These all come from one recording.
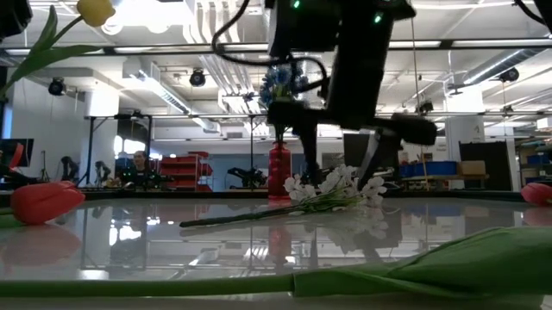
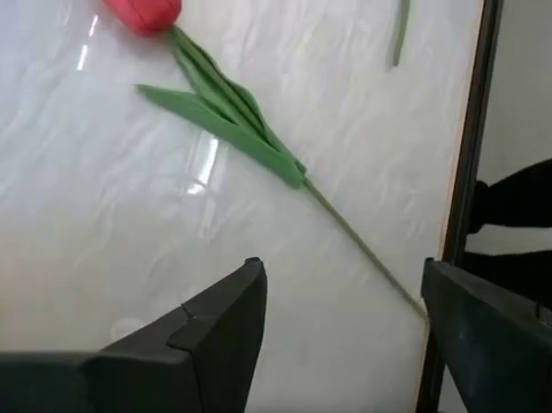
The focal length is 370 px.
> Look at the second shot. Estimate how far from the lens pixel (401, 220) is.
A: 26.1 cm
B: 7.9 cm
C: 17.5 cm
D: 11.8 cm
A
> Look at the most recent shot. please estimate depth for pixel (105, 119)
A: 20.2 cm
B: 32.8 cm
A
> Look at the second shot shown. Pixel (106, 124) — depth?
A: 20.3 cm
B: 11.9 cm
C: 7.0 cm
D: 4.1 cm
A
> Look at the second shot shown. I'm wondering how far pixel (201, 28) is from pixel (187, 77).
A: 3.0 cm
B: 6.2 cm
A
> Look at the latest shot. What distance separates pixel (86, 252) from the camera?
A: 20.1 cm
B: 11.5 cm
A
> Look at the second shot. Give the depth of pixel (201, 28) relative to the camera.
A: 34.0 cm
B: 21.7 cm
B
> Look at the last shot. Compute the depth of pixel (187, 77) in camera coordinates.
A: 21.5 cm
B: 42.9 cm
A
